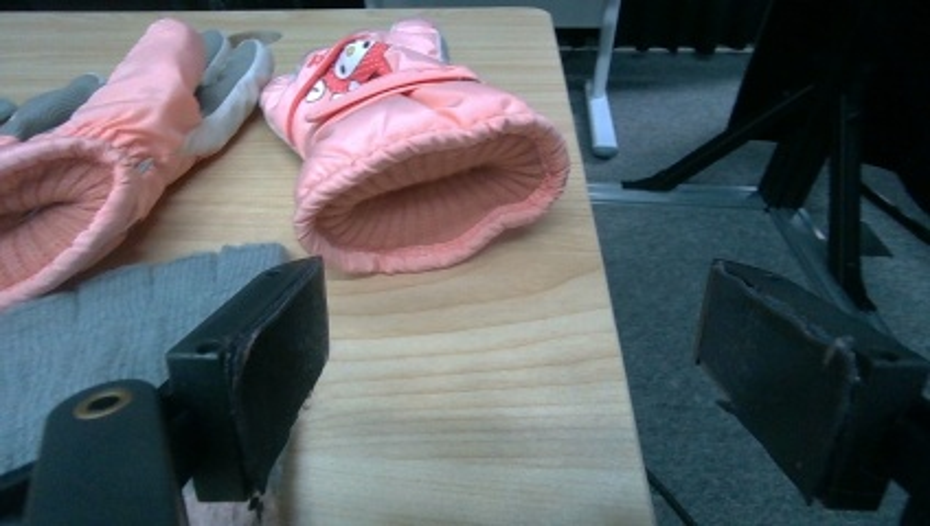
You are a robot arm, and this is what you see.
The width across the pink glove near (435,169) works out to 8 cm.
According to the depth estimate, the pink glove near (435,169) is 16 cm from the camera.
